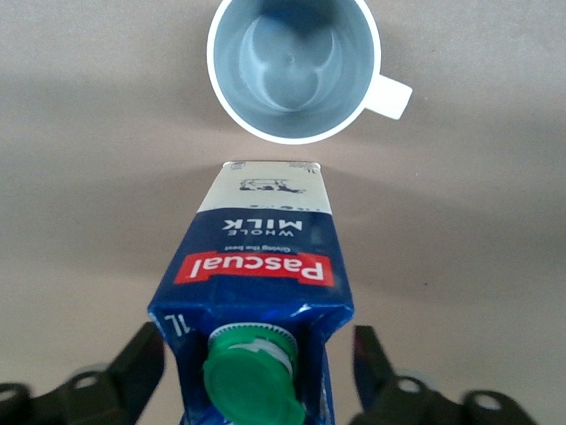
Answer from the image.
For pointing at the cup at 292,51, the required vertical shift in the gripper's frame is up.
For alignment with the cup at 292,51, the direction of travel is right.
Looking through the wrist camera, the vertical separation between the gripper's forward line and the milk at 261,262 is 43 mm up.
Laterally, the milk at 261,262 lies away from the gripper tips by 2 mm to the right.
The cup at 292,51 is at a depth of 270 mm.
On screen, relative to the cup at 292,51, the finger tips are lower.
